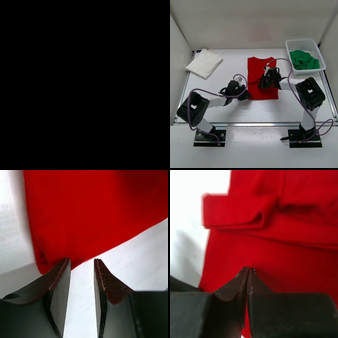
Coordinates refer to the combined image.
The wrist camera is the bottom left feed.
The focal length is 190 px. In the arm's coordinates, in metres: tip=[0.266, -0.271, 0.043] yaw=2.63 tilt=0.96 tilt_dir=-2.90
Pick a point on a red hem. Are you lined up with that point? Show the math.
Red hem: at (78, 261)
Spot straight below the gripper: (61, 255)
Error right in the image ≈ 0.022 m
Error up in the image ≈ -0.013 m
Image right, in the arm's axes = (cos(yaw), sin(yaw)) = (cos(2.63), sin(2.63)) = (-0.872, 0.490)
Image up, in the arm's axes = (-sin(yaw), cos(yaw)) = (-0.490, -0.872)
Move = error right × image right + error up × image up = 0.022 × (-0.872, 0.490) + (-0.013) × (-0.490, -0.872) = (-0.013, 0.022) m
New position = tip + move = (0.266, -0.271) + (-0.013, 0.022) = (0.253, -0.249) m
Length of the move = √((-0.013)² + 0.022²) = 0.026 m
Lined up (within 0.02 m)? 0.026 ≥ 0.02, so no
